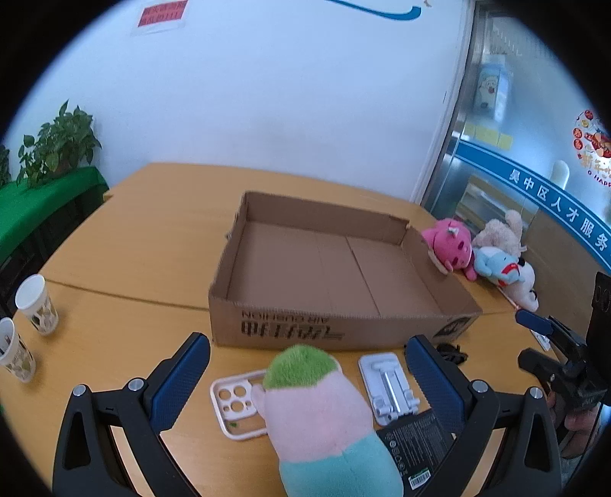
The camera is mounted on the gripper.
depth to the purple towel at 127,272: Not in view.
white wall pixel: 267,95
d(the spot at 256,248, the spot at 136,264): 24.6 cm.
